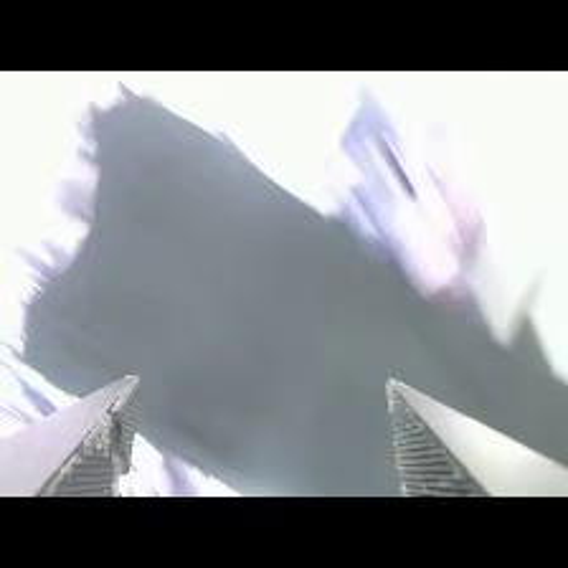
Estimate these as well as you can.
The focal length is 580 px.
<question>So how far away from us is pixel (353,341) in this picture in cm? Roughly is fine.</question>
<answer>about 40cm</answer>
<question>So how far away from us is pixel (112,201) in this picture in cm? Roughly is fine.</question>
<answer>about 40cm</answer>
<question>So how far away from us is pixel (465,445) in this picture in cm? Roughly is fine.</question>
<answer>about 12cm</answer>
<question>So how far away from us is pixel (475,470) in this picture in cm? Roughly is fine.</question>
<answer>about 11cm</answer>
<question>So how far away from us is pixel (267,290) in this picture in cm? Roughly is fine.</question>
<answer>about 39cm</answer>
